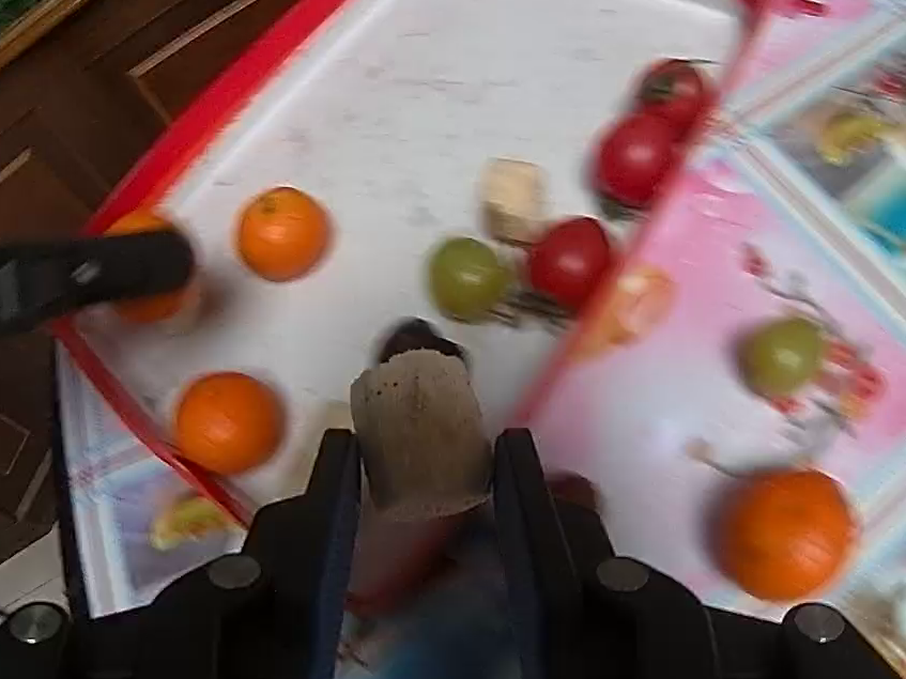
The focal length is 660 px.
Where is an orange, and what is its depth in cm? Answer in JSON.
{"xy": [229, 418], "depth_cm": 19.1}
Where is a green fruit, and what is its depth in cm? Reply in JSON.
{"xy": [777, 355], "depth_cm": 16.6}
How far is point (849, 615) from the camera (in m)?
0.133
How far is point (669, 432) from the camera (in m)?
0.182
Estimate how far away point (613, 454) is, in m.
0.184
